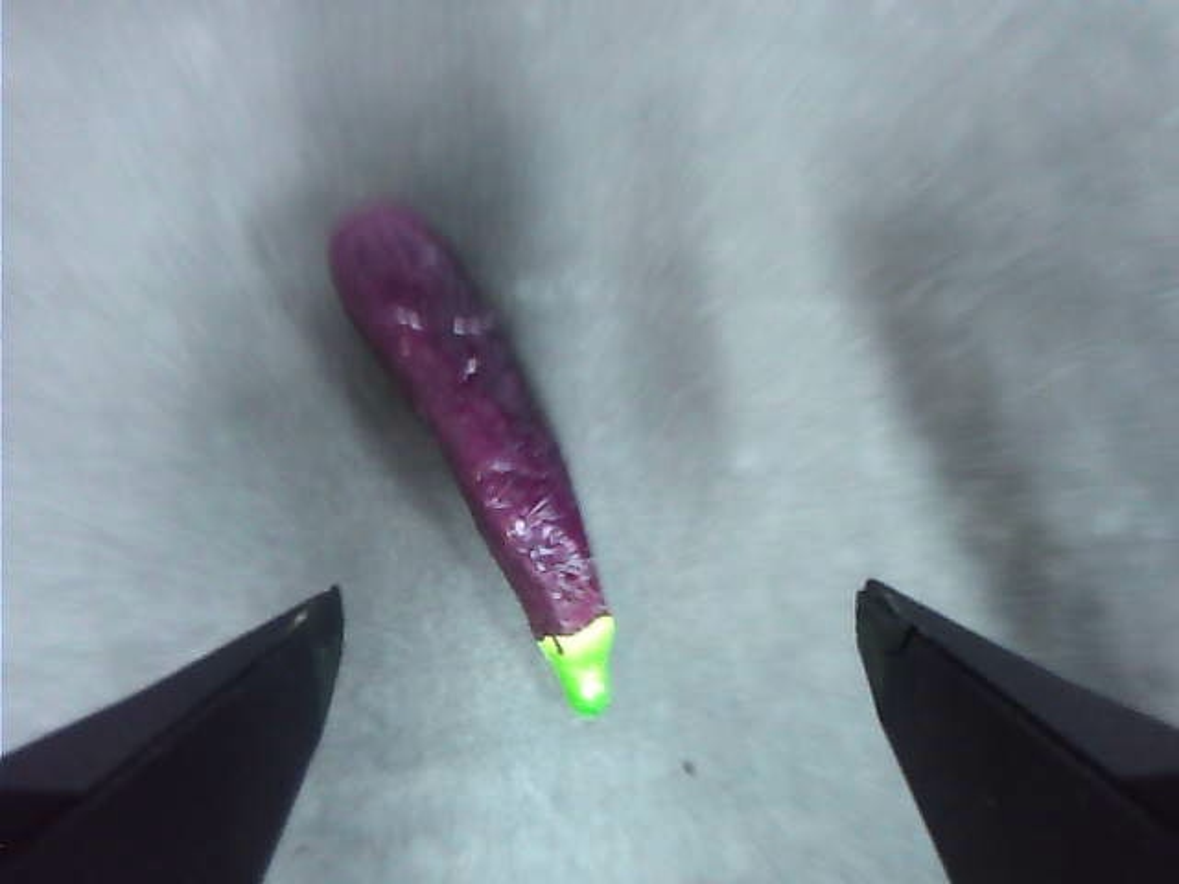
Q: How long is the eggplant at <476, 431> physically?
A. 71 millimeters
B. 241 millimeters
C. 106 millimeters
D. 160 millimeters
A: D
Q: width of the eggplant at <476, 431>?
A. 48 millimeters
B. 33 millimeters
A: B
Q: Where along the depth axis is the eggplant at <476, 431>, counting from the camera?
A. 248 millimeters
B. 129 millimeters
C. 477 millimeters
D. 67 millimeters
A: A
